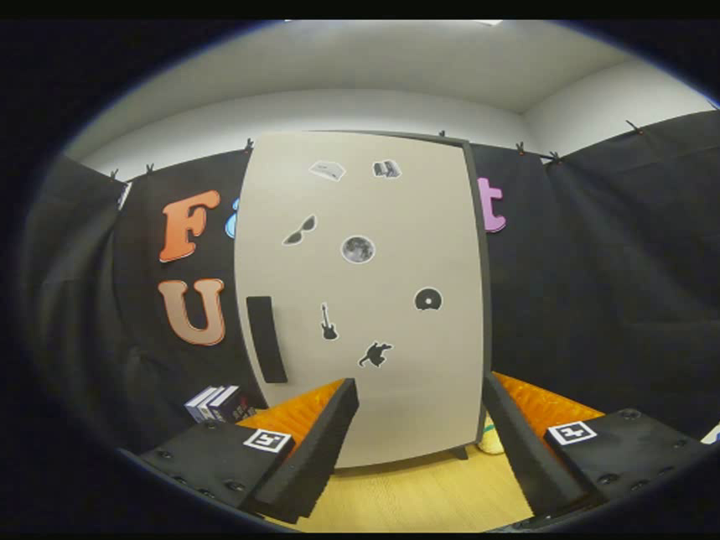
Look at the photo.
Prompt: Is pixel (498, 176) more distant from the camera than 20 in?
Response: yes

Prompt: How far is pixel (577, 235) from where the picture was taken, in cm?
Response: Looks like 100.1 cm.

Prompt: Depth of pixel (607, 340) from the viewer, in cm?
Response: 79.0 cm.

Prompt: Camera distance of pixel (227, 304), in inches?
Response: Estimated at 37.7 in.

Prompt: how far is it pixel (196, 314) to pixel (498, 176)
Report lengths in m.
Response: Best guess: 1.521 m.

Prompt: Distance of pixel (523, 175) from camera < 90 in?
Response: yes

